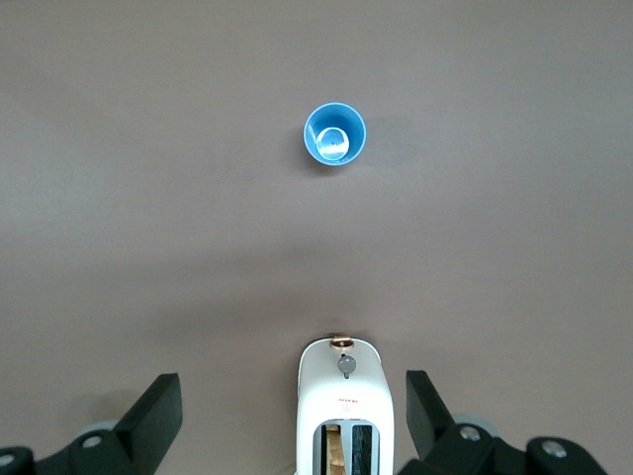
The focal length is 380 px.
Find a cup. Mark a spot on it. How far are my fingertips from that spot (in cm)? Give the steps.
Where the fingertips would meet: pixel (293, 378), depth ≈ 16.4 cm
Cup: pixel (334, 131), depth ≈ 60.4 cm
Forward = object depth − fingertip depth = 60.4 − 16.4 = 44.0 cm
Right of the fingertips ≈ 3.6 cm
Down from the fingertips ≈ -23.0 cm
Distance = √(forward² + right² + down²) = √(44.0² + 3.6² + (-23.0)²) = 49.8 cm
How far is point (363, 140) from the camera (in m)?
0.536
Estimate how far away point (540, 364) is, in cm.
65.7
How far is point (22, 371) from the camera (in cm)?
67.4
